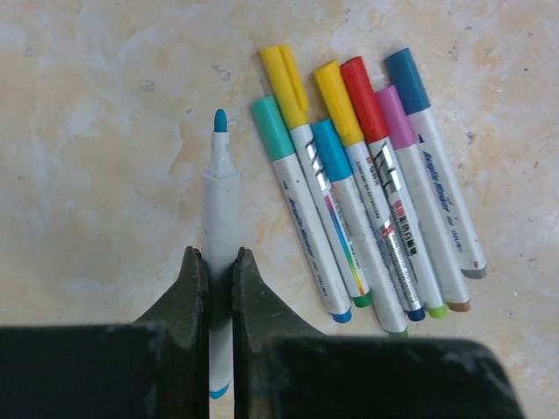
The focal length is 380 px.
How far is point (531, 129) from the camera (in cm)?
19.1
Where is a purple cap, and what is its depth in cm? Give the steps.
Position in the image: (389, 100)
Edges: (383, 89), (406, 147)
Apparent size = sqrt((406 - 383)^2 + (147 - 89)^2) = 62 px
Physical size: about 3.0 cm
Distance from the camera = focal length * physical size / apparent size = 380 * 3.0 / 62 = 18.4 cm
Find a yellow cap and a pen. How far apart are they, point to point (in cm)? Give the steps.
Yellow cap: pixel (276, 54), depth: about 17.7 cm
Pen: pixel (399, 61), depth: about 17.9 cm
Difference across the image: about 5.9 cm
Depth difference = 17.9 - 17.7 = 0.2 cm
Straight-line distance = sqrt(difference across the image^2 + depth difference^2) = sqrt(5.9^2 + 0.2^2) = 5.9 cm
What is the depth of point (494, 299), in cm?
20.4
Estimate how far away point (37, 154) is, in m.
0.196
